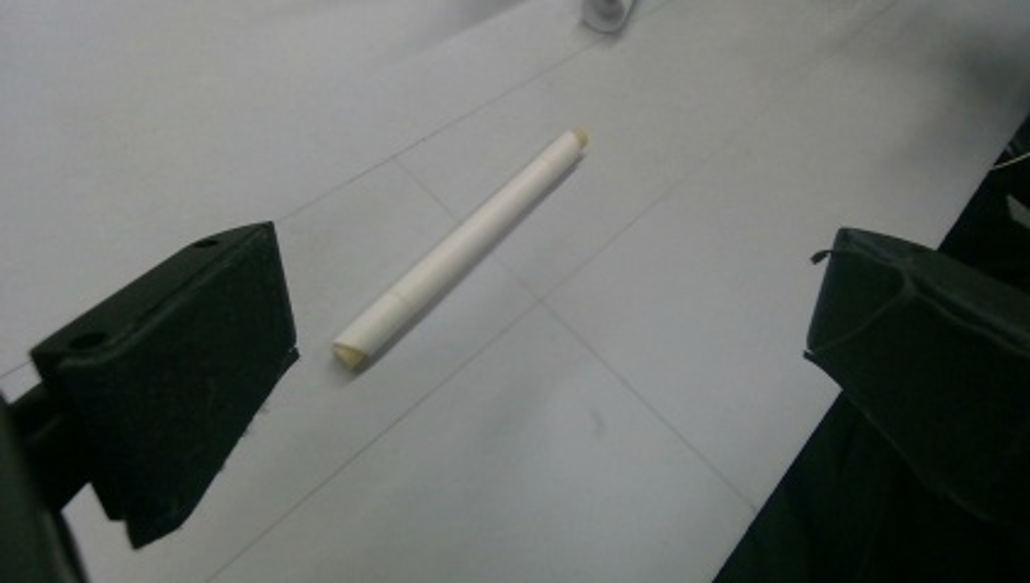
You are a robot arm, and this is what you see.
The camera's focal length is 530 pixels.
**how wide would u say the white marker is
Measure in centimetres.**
1.7 centimeters

